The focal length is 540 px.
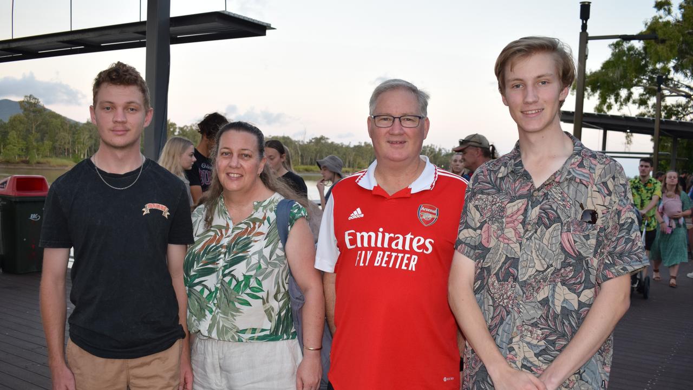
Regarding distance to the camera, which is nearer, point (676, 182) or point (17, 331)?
point (17, 331)

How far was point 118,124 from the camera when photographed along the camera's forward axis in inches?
92.7

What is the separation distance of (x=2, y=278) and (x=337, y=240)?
8589 millimetres

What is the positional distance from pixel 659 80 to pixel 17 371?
20.9 m

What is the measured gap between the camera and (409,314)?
2.16m

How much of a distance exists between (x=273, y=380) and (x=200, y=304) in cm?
48

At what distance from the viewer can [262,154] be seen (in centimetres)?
266

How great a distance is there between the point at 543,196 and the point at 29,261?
31.4ft

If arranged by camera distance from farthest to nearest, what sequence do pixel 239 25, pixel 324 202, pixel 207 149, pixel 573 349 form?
pixel 324 202 → pixel 239 25 → pixel 207 149 → pixel 573 349

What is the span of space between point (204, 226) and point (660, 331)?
6.76m

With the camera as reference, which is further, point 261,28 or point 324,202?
point 324,202

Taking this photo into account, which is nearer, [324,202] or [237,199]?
[237,199]

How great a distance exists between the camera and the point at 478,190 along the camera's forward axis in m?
2.06

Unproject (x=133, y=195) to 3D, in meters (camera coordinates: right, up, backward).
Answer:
(-0.92, 0.00, -2.33)

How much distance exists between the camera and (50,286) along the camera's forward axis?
230 cm

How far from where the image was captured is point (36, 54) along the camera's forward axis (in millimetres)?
9094

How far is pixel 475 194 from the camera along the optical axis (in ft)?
6.75

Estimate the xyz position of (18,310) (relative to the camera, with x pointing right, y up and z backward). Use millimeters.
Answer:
(-4243, -1487, -6965)

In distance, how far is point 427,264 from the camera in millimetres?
2186

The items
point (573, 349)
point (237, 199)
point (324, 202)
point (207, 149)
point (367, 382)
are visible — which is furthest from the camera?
point (324, 202)

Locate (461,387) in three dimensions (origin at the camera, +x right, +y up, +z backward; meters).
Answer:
(0.48, -0.80, -2.24)

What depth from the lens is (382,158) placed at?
2.41 m

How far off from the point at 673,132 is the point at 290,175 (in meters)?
24.1
